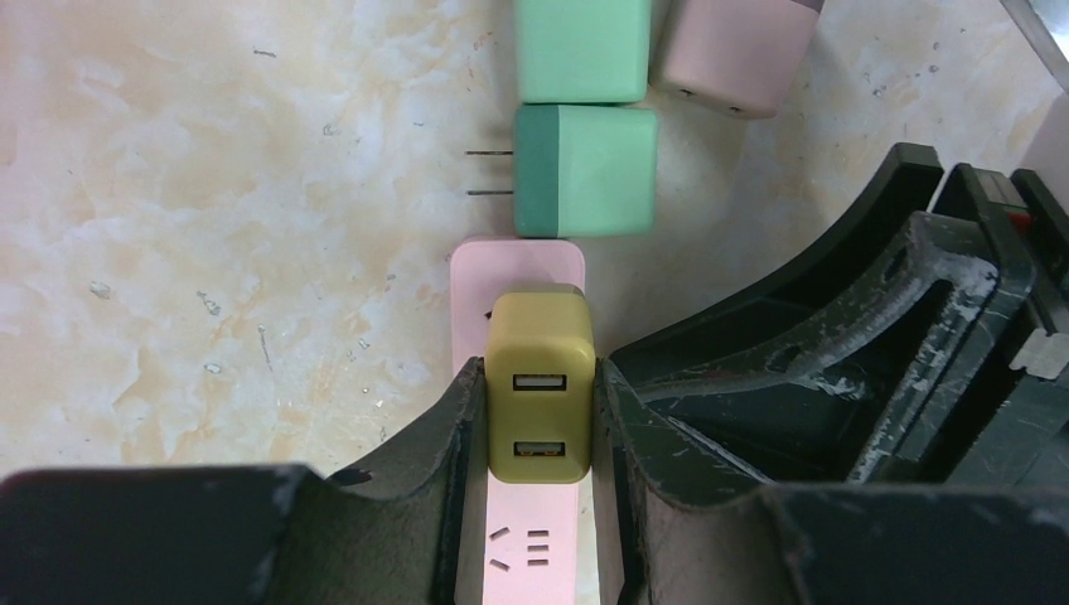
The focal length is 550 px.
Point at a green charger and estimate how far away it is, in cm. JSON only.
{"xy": [584, 188], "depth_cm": 17.1}
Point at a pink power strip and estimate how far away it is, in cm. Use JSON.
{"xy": [532, 511], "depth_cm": 19.6}
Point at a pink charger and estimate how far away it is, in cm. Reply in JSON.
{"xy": [733, 47], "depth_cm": 16.4}
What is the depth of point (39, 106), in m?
0.180
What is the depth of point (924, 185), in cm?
14.0
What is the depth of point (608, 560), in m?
0.095
